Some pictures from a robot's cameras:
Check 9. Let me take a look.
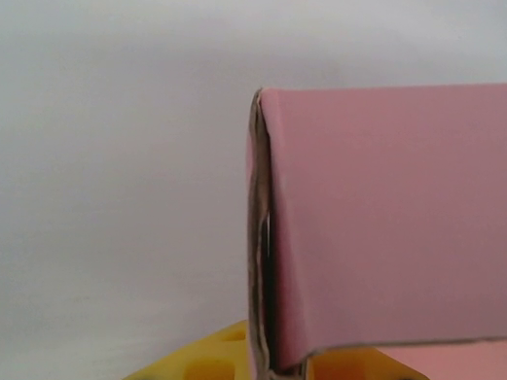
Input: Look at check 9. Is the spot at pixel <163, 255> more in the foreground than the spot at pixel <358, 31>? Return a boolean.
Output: true
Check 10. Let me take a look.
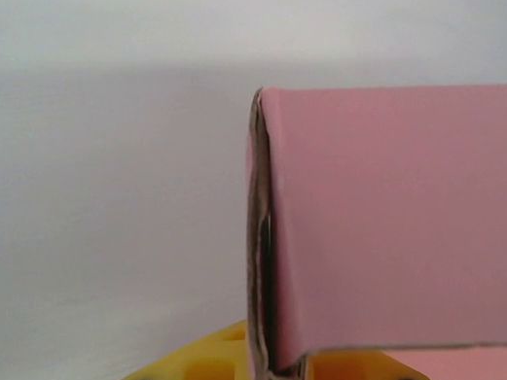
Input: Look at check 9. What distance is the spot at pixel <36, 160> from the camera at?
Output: Close to 7.4 in.
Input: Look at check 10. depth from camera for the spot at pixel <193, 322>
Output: The spot at pixel <193, 322> sits about 7.6 in away.
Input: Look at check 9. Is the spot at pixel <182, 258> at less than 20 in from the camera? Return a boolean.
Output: true
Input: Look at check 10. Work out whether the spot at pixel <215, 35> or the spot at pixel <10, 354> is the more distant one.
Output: The spot at pixel <215, 35> is further away.
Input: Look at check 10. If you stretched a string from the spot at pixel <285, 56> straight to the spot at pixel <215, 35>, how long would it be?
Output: About 2.1 in, straight-line.
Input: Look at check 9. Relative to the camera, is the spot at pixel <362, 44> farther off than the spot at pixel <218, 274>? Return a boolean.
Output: true
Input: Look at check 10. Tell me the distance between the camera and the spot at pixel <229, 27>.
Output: Around 10.8 in.
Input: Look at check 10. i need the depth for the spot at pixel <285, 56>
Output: 11.1 in, roughly.
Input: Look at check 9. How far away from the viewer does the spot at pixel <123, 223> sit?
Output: Depth: 7.5 in.
